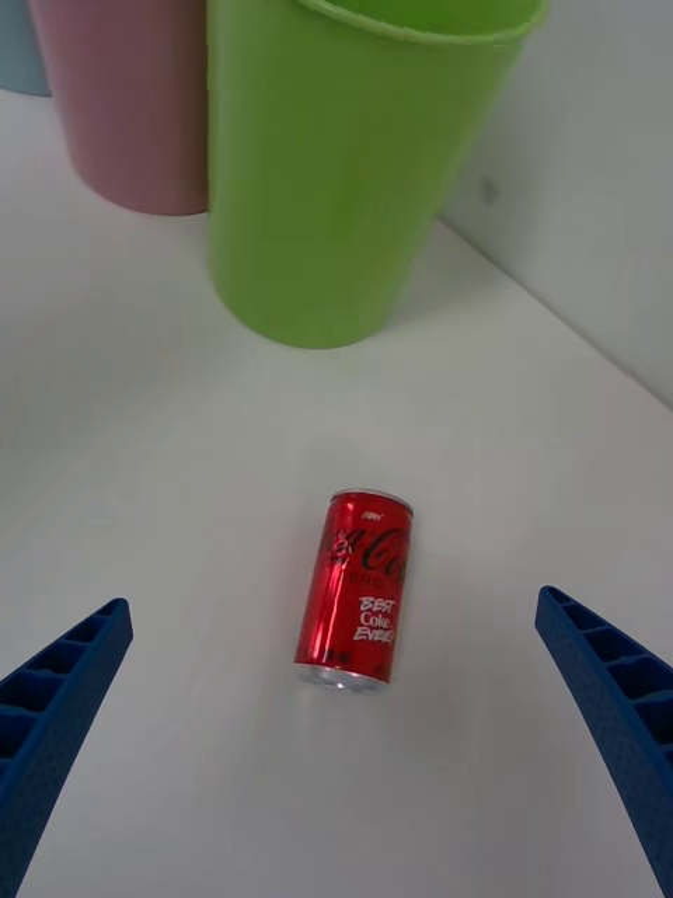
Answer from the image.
How wide is the can, so I know how far to open the claw?
5.1 cm
In the real world, how long is the can?
10.2 cm
